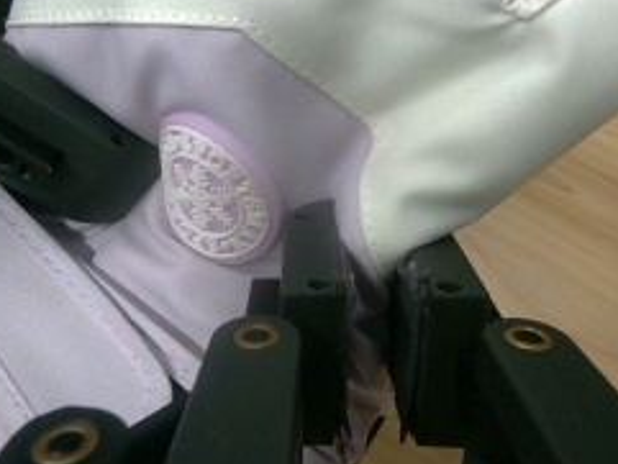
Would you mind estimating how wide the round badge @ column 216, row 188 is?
Roughly 27 mm.
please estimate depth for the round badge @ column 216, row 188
Roughly 92 mm.
